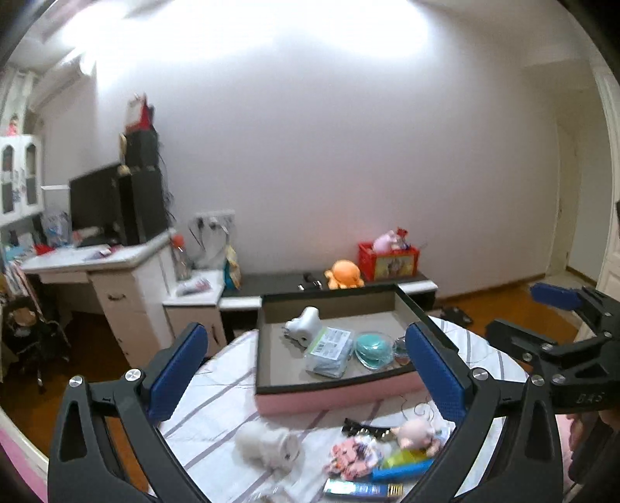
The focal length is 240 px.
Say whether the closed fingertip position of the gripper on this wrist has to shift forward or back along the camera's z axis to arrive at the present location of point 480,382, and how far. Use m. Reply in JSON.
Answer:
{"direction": "back", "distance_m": 0.076}

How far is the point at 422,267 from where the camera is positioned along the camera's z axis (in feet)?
5.178

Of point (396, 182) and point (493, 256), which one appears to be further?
point (493, 256)

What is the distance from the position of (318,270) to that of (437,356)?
1410 millimetres

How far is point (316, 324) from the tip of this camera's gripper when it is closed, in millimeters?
260

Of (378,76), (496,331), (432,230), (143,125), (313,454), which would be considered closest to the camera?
(496,331)

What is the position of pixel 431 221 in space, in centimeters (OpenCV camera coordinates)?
(87.2, -23.2, 147.1)

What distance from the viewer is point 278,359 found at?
0.357m

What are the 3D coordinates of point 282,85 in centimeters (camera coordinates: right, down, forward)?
(-12.4, -96.2, 110.5)

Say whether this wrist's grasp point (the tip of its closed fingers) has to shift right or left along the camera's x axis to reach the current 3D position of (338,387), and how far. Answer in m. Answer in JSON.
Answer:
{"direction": "right", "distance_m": 0.040}

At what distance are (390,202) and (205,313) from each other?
1.232m

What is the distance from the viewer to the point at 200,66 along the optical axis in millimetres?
992

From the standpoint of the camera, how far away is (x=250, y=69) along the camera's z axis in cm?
104.5

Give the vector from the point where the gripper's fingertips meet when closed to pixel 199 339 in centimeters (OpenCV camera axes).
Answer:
(-4.7, 0.4, -3.4)

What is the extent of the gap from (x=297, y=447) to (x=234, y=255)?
116.6cm

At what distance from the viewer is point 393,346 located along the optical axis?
1.156ft

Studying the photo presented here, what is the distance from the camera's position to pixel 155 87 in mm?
987

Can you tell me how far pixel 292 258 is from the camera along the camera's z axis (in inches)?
56.79

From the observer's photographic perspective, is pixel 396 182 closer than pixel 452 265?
Yes

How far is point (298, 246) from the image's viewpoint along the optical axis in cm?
142.2

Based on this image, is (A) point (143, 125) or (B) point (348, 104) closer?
(A) point (143, 125)

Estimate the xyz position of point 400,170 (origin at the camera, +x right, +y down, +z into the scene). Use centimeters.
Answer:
(59.6, -52.9, 134.0)

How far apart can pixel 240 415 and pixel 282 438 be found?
95mm

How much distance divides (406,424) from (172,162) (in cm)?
150.5

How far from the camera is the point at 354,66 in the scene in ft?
3.593

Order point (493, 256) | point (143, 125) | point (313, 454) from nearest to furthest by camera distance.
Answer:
1. point (313, 454)
2. point (143, 125)
3. point (493, 256)

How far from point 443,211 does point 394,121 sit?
0.714 m
